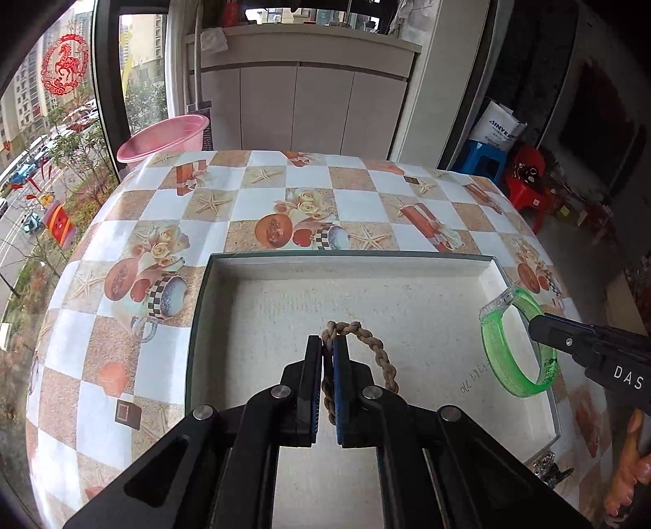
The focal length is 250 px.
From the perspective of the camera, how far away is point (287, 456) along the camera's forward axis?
0.14m

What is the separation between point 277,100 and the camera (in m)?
1.04

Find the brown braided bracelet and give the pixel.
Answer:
(381,354)

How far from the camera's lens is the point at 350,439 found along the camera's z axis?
6.4 cm

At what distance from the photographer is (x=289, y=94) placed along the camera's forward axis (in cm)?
102.4

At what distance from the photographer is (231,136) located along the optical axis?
1.17 metres

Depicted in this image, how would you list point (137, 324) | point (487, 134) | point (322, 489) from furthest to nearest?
point (487, 134) → point (137, 324) → point (322, 489)

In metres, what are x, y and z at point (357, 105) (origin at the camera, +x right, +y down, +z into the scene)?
(0.157, -0.921, 1.098)

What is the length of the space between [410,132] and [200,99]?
3.620 feet

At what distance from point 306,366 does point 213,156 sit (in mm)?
393

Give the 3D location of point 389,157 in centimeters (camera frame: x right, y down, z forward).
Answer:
(37.6, -74.4, 138.3)

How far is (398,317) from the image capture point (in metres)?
0.21

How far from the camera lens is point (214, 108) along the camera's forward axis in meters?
1.00

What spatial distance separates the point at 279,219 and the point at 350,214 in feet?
0.28

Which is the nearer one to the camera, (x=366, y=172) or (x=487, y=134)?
(x=366, y=172)

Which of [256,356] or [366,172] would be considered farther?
[366,172]

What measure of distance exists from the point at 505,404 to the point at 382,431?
0.20 m

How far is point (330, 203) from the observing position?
1.000 feet
